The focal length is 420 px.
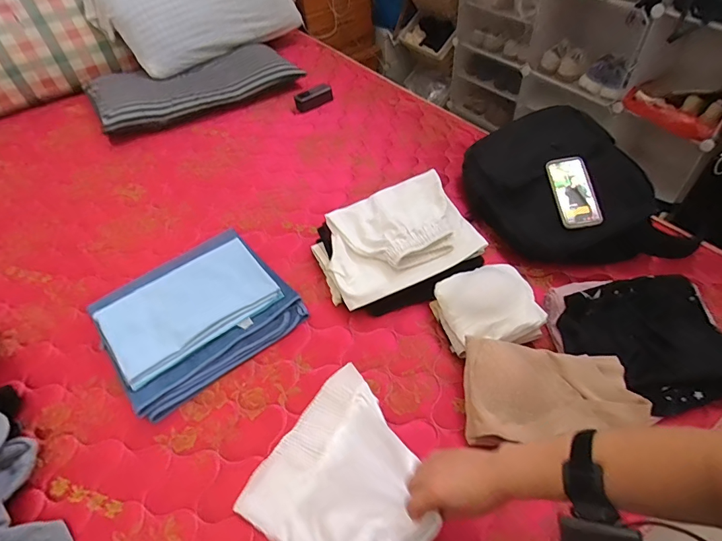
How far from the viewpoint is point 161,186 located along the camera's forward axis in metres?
1.236

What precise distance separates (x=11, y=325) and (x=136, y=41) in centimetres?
105.4

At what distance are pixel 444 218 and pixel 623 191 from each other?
17.54 inches

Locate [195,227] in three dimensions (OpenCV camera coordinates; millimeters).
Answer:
(-428, -113, 1115)

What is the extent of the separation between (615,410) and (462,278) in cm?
33.6

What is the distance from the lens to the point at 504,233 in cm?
96.4

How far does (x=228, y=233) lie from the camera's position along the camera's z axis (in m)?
1.006

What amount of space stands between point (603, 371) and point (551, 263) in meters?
0.298

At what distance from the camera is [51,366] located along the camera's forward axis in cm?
87.1

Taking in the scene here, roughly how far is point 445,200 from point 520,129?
312mm

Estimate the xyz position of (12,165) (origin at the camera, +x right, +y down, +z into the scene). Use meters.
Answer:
(-1.076, -0.324, 1.346)

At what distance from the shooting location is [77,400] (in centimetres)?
81.4

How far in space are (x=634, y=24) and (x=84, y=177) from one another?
172.9cm

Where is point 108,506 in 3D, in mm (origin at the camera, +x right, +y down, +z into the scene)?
(-396, 372, 679)

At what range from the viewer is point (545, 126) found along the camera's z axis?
1010 mm

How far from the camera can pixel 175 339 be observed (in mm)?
817

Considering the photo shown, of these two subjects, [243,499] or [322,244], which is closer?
[243,499]

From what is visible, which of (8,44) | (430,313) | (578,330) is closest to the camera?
(578,330)

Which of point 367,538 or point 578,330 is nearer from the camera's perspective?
point 367,538

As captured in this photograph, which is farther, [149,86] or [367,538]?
[149,86]

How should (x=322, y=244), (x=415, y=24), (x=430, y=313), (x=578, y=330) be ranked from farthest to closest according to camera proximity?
(x=415, y=24), (x=322, y=244), (x=430, y=313), (x=578, y=330)

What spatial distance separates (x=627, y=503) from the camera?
0.366 meters

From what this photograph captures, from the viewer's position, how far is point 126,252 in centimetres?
105.9
